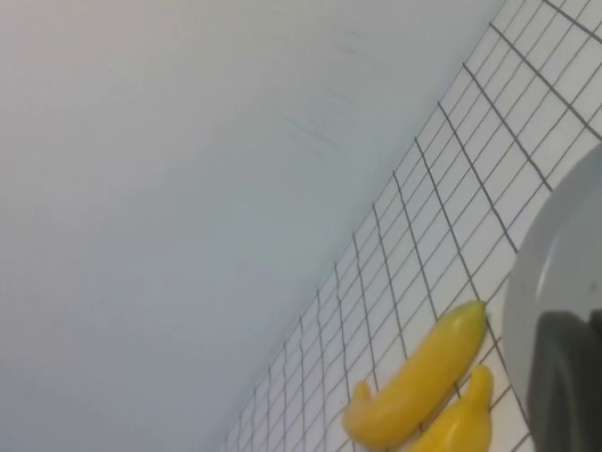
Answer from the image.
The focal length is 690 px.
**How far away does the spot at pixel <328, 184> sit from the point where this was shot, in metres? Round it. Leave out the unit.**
0.83

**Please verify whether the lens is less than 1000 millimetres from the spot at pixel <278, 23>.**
yes

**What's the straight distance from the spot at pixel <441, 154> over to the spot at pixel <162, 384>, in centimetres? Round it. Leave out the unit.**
52

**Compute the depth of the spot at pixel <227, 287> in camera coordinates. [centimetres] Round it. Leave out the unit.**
90

